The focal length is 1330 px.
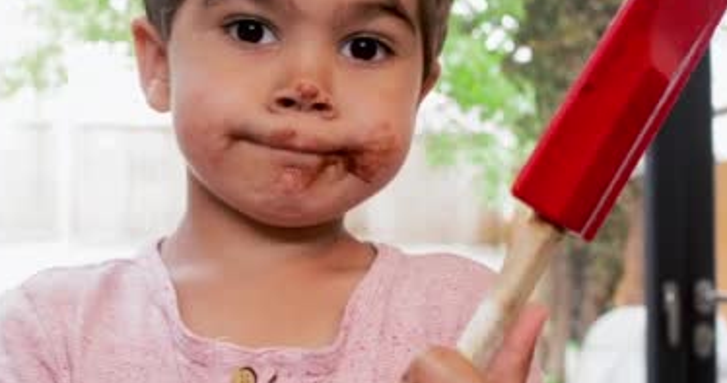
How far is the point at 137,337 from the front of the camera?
924mm

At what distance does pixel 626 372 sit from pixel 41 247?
1.34m

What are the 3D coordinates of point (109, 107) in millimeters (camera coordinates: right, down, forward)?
(-518, -171, 2702)

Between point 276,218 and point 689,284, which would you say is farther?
point 689,284

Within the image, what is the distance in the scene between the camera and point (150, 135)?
2.76 m

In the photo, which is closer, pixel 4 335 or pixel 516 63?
pixel 4 335

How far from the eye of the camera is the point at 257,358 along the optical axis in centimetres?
89

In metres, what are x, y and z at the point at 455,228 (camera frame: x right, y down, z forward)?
(0.21, 0.08, 3.06)

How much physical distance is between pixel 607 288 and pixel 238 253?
7.46ft

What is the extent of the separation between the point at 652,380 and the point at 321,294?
2.17 metres

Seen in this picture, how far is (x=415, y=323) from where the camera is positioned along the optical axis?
0.94 m

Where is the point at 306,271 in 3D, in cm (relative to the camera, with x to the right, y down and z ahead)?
(-4, 6, 96)

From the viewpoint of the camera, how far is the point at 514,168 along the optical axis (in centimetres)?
304

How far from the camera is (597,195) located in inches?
27.9

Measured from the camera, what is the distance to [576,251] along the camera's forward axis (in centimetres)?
317

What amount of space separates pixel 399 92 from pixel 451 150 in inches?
83.8

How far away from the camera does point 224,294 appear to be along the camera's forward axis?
0.95 m

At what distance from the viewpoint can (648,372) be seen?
2.99m

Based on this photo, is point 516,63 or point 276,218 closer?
point 276,218

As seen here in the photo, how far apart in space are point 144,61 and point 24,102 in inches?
68.5

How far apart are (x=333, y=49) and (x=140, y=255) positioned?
0.76ft
